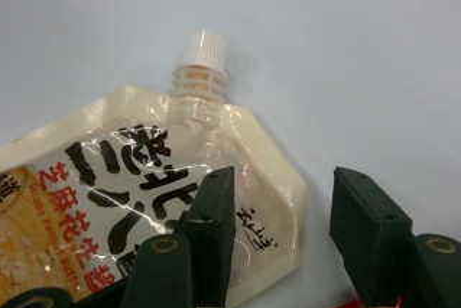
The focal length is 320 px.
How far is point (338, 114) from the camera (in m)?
0.132
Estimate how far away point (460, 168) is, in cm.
12.3
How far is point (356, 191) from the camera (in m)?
0.079
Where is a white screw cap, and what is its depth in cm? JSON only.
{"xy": [205, 42], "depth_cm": 12.1}
